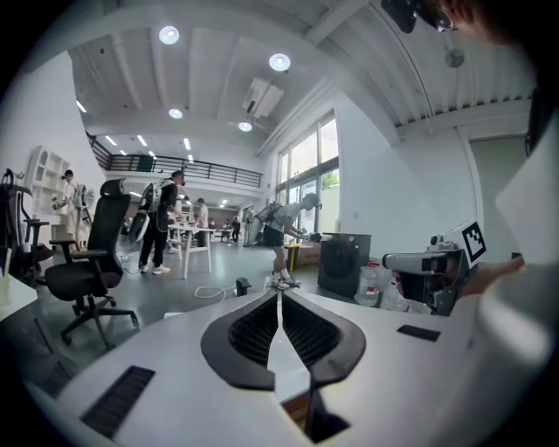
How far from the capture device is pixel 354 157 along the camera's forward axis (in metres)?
2.328

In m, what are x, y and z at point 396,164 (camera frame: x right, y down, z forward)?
(1.923, -0.990, 1.619)

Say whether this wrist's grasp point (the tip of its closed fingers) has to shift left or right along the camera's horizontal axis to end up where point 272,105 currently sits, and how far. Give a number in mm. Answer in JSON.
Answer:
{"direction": "left", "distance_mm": 251}

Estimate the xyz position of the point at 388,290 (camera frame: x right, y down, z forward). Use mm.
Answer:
(1106, 661, 1033)

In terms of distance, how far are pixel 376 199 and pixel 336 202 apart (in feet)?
3.918

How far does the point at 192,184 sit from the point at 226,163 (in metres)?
1.924

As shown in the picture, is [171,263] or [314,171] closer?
[171,263]

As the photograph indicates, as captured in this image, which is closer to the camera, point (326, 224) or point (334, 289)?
point (334, 289)

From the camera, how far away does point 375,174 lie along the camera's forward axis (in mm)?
1976

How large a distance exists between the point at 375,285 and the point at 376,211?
4.260ft

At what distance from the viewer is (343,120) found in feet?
8.050

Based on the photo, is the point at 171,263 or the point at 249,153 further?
the point at 249,153

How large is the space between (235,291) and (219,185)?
17.753ft

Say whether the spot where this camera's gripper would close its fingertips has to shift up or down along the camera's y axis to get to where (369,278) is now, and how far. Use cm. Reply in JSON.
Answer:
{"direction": "down", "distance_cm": 57.6}

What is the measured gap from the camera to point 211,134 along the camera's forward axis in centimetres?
525.3

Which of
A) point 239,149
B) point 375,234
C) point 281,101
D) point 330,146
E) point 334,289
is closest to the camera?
point 334,289

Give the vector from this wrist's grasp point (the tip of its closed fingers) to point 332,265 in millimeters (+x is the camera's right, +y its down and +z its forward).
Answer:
(749, 525, 1647)

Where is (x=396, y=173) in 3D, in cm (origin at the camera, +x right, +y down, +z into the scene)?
(191.0, -84.1, 163.9)

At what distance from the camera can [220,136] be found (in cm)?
544.0

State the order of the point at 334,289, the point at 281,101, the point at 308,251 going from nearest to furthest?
the point at 334,289 → the point at 308,251 → the point at 281,101

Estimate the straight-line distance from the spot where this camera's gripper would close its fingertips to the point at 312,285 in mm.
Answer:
2117

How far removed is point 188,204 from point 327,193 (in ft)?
20.741

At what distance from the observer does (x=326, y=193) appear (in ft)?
11.215

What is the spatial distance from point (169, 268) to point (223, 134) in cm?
642.9

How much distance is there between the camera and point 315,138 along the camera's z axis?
380.9 cm

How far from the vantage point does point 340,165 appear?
2.625m

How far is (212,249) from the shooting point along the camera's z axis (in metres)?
4.150
